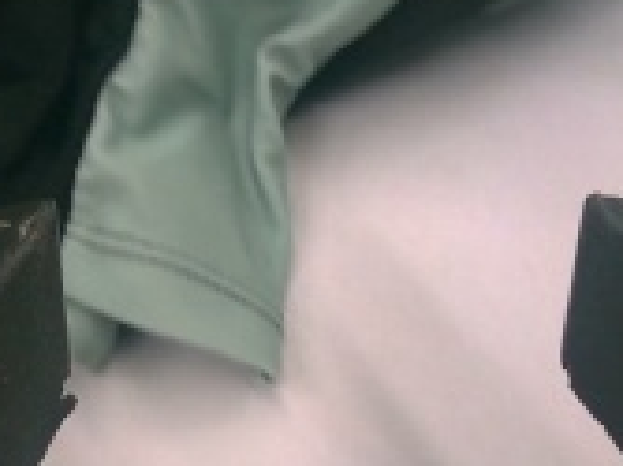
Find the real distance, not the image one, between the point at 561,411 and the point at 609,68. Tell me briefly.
Estimated: 9.0 cm.
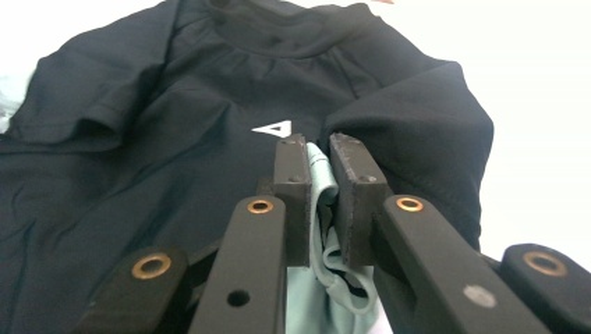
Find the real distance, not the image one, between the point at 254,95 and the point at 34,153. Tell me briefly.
Estimated: 13.4 cm.
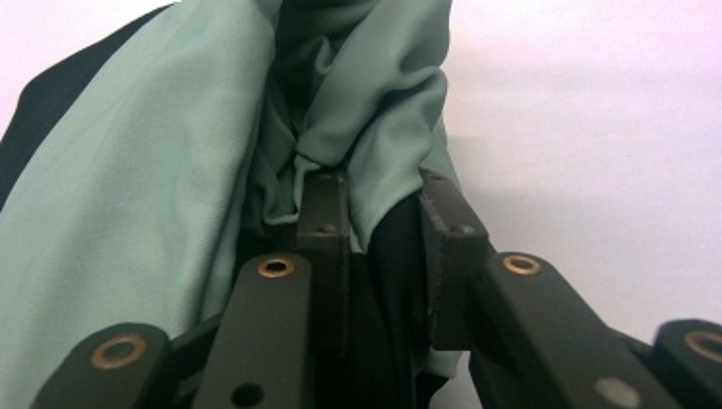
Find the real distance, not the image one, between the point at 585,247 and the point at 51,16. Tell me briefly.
Estimated: 36.1 cm.
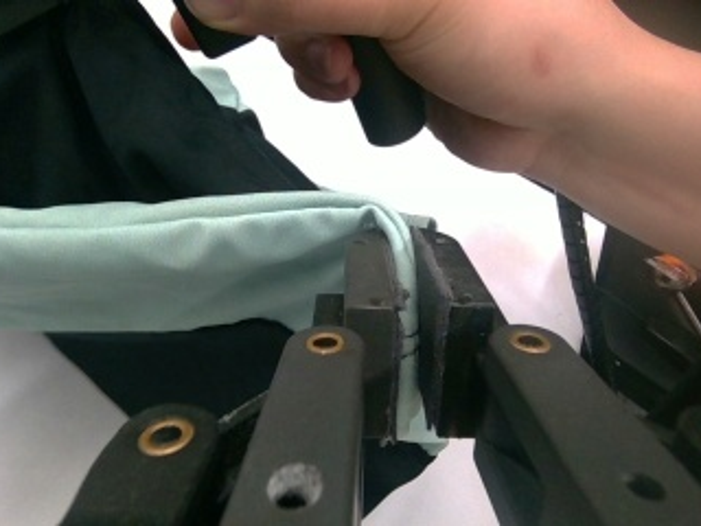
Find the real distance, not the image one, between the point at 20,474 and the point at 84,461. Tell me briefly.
Estimated: 2.2 cm.
